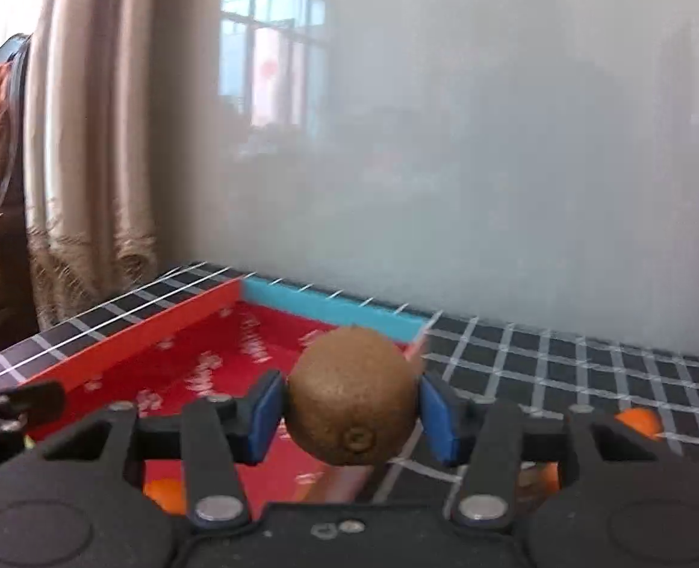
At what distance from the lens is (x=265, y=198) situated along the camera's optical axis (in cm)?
59.3

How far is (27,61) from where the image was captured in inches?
21.91

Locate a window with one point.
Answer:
[274, 44]

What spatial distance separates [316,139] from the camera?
1.771ft

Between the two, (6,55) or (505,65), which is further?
(6,55)

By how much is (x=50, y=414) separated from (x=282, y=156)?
46.6 centimetres

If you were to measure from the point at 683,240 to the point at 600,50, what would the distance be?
22.5 cm

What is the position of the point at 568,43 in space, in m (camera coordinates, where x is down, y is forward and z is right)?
(-0.257, 0.388, 0.234)

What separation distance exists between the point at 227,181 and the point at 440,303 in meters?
0.339

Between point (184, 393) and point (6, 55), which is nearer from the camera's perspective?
point (184, 393)

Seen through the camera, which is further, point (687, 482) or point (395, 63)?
point (395, 63)

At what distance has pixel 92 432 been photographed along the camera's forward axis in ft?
0.248

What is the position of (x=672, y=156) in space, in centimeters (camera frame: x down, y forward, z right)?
(-13.4, 37.5, 34.7)

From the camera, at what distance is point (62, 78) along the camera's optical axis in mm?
480

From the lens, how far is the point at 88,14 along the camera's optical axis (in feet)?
1.541

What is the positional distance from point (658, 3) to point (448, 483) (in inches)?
20.14

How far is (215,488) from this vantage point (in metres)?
0.061

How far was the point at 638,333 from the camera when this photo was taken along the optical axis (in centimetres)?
44.1
